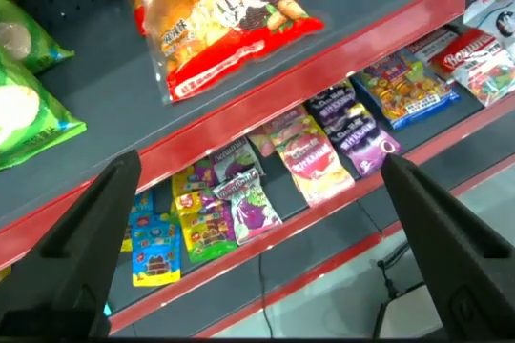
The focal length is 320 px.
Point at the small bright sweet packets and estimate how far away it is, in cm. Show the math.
Position in the image: (250, 191)
Endpoints: (233, 179), (260, 233)
Size in pixels = sqrt((260 - 233)^2 + (233 - 179)^2) = 60 px
Real size: about 13.4 cm
Depth = focal length * real size / size in pixels = 320 * 13.4 / 60 = 71.5 cm
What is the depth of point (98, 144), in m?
0.339
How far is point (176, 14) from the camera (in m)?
0.316
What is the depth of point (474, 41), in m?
0.713
